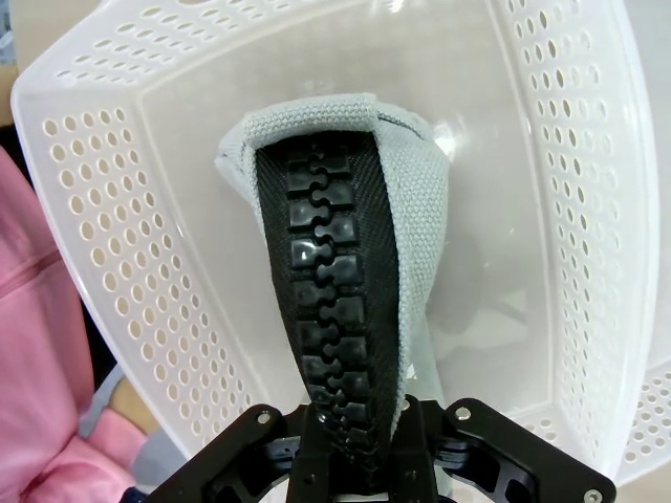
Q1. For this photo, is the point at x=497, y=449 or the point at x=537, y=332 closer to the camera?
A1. The point at x=497, y=449

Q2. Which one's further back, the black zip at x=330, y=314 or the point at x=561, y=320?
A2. The point at x=561, y=320

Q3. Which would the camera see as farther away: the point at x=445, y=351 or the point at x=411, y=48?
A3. The point at x=445, y=351

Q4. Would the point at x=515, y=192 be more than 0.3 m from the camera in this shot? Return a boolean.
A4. False

